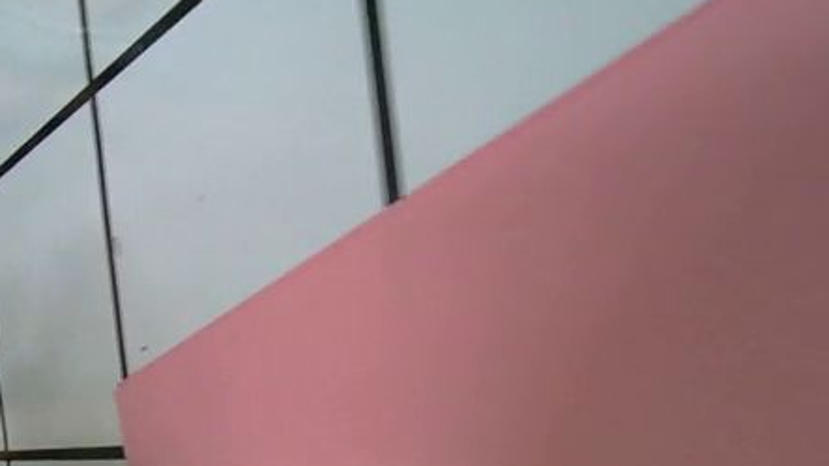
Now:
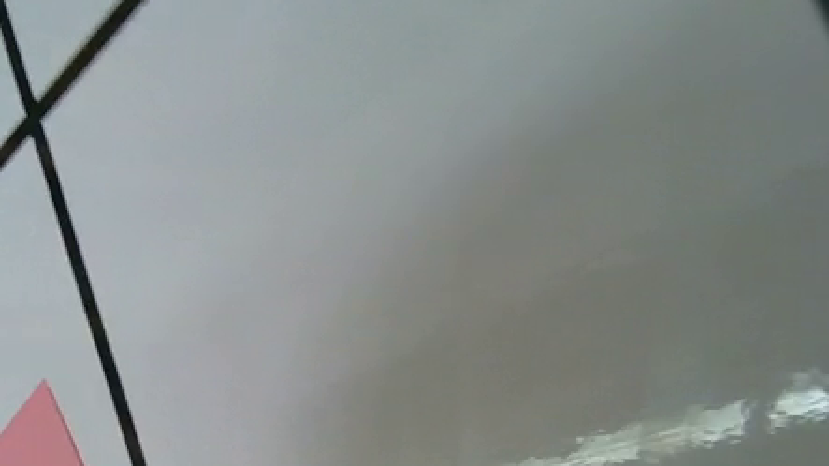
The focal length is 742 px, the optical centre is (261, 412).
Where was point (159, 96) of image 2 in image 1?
out of view
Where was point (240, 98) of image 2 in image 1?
out of view
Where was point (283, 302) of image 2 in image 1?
out of view
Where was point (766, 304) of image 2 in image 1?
out of view
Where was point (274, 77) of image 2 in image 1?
out of view
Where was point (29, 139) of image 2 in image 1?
out of view
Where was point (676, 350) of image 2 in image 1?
out of view
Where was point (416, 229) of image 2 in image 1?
out of view
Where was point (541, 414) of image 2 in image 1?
out of view
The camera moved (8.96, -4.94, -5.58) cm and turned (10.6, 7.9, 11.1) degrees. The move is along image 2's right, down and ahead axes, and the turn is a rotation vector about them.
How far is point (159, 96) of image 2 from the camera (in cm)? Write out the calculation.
In image 1: out of view, so can't triangulate
Depth ≈ 10.8 cm
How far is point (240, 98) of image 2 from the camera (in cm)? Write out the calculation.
In image 1: out of view, so can't triangulate
Depth ≈ 9.8 cm
